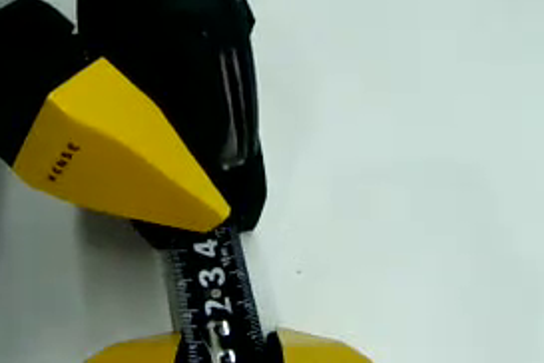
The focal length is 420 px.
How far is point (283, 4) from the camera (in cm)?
21.5
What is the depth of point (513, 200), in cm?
14.2
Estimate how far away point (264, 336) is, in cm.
11.4
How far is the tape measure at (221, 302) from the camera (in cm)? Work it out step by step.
Actual span ≈ 2.3 cm
Edge pixels: (173, 314), (251, 295)
Apparent span = sqrt((251 - 173)^2 + (314 - 295)^2) = 80 px
Distance = focal length * actual span / apparent span = 420 * 2.3 / 80 = 12.1 cm
